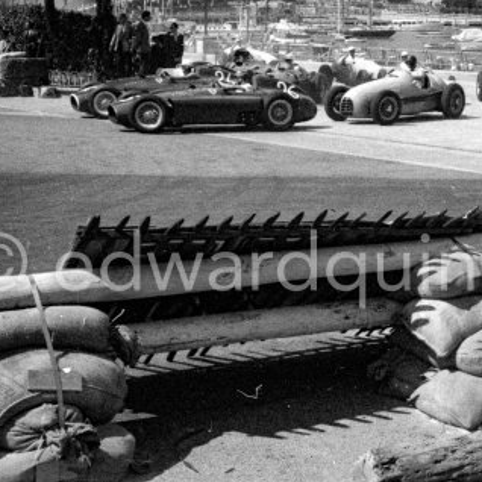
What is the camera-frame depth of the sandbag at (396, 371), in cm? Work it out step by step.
Opposite edges: (368, 364), (416, 396)
Real size across the view ≈ 28.9 cm
Apparent size = √((416 - 368)² + (396 - 364)²) = 58 px
Focal length ≈ 1140 px
Depth = focal length × real size / apparent size = 1140 × 28.9 / 58 = 568.0 cm
